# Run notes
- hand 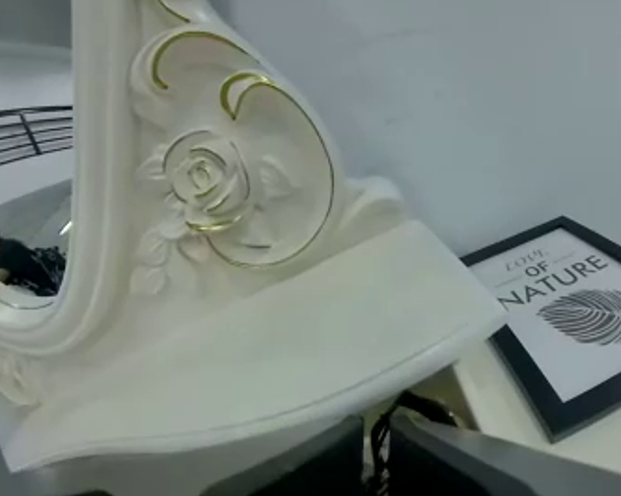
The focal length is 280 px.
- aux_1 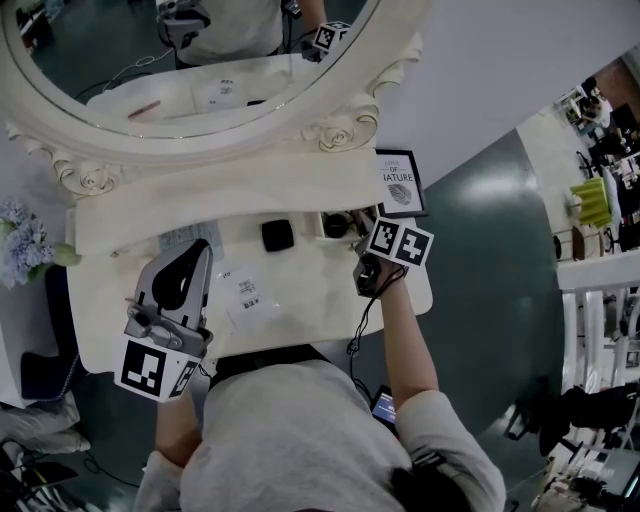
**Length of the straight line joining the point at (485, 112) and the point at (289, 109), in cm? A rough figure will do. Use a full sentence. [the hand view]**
The 3D distance between the point at (485, 112) and the point at (289, 109) comes to 18 cm.

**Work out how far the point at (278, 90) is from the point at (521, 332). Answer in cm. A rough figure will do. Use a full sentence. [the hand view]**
Measured in 3D, the distance from the point at (278, 90) to the point at (521, 332) is 24 cm.

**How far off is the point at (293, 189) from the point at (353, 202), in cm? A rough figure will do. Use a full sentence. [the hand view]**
A string stretched from the point at (353, 202) to the point at (293, 189) would measure 4 cm.

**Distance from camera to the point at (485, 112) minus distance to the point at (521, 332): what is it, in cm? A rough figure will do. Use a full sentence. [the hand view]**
The front-to-back separation from the point at (521, 332) back to the point at (485, 112) is 6 cm.

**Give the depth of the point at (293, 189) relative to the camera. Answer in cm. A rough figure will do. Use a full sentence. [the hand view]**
The distance between the lens and the point at (293, 189) is 20 cm.

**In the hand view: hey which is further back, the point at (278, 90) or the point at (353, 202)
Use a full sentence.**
Between the point at (353, 202) and the point at (278, 90), the one that lies farther from the camera is the point at (353, 202).

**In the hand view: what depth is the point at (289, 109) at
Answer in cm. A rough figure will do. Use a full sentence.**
The point at (289, 109) appears at a camera distance of 18 cm.

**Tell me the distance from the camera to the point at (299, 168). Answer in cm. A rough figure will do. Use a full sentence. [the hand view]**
Looking through the camera, the point at (299, 168) is about 20 cm away.

